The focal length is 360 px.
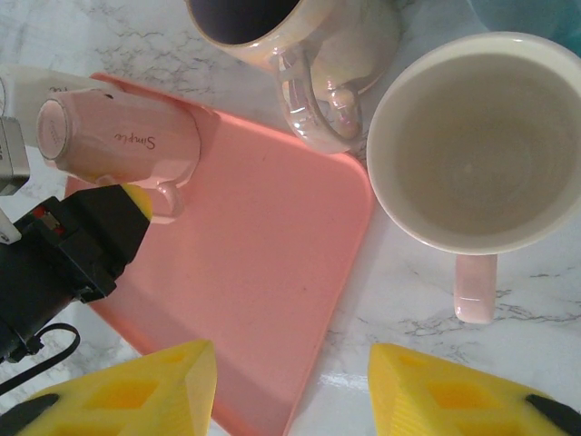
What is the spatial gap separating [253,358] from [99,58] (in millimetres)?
388

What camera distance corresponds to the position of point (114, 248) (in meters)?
0.24

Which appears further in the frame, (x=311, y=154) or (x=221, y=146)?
(x=221, y=146)

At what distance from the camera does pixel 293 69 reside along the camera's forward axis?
0.570ft

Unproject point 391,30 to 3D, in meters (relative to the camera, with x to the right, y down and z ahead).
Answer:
(0.063, -0.119, 0.221)

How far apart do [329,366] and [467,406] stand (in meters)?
0.22

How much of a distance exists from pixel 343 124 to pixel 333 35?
6.8cm

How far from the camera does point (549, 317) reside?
0.20m

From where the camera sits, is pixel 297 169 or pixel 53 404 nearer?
pixel 53 404

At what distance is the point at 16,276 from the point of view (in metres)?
0.20

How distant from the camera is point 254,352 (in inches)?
12.42

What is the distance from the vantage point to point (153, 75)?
375 mm

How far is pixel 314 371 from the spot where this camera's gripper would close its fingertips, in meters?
0.21

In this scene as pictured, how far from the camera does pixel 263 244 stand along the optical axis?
1.001ft

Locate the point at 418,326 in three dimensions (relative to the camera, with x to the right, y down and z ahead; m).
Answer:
(0.087, 0.072, 0.244)

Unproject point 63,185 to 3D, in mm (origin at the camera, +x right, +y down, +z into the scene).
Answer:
(-306, -47, 478)

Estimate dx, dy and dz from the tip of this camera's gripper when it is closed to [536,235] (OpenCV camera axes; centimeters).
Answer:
(8.4, -3.1, 2.9)

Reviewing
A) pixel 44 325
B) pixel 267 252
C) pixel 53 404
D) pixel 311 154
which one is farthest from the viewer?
pixel 267 252

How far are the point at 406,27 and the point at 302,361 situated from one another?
0.26m

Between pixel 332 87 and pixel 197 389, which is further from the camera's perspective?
pixel 332 87

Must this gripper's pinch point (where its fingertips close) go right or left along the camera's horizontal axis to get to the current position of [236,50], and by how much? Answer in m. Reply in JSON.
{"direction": "left", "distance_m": 0.027}

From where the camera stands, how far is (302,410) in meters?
0.29

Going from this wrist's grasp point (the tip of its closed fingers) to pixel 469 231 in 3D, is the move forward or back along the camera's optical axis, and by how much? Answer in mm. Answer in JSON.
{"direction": "forward", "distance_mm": 52}

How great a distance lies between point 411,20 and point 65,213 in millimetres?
256

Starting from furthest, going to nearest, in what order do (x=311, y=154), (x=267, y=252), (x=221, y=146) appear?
1. (x=221, y=146)
2. (x=267, y=252)
3. (x=311, y=154)

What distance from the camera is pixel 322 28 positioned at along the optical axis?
169 mm

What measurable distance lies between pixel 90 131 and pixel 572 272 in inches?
12.73
